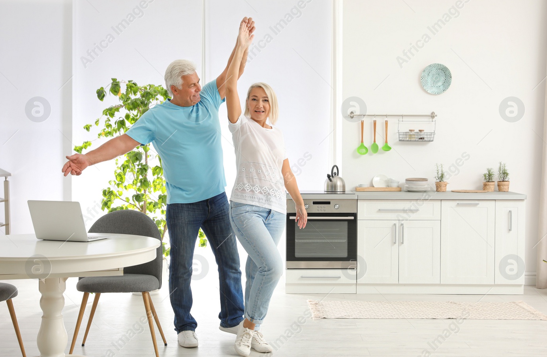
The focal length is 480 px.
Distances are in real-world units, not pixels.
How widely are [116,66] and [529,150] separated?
3.82 m

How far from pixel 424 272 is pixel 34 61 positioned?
159 inches

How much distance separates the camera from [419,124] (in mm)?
4256

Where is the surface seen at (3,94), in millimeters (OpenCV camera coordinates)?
(-2575, -806, 4641)

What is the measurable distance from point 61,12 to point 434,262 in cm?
406

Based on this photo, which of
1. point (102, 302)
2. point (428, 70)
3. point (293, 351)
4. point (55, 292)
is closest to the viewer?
point (55, 292)

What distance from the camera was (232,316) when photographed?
2743mm

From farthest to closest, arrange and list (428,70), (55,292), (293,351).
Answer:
(428,70) → (293,351) → (55,292)

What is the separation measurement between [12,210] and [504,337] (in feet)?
14.3

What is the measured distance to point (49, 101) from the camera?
463 cm

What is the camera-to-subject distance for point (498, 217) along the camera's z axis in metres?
3.79

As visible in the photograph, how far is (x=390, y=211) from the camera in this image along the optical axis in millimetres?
3834

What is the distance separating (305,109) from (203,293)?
6.24ft

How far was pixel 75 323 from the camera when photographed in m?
3.00

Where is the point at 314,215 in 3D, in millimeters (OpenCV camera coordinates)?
(324, 299, 3833)

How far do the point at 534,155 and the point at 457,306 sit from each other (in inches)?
65.0

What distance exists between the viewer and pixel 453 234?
379 cm

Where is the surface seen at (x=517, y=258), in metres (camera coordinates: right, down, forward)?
(1.92, 0.63, 3.77)

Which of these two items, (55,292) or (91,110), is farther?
(91,110)

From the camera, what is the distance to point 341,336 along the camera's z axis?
2753 mm

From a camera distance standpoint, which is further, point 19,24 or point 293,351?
point 19,24

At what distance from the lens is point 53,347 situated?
1977 millimetres

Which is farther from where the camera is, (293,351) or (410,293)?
(410,293)
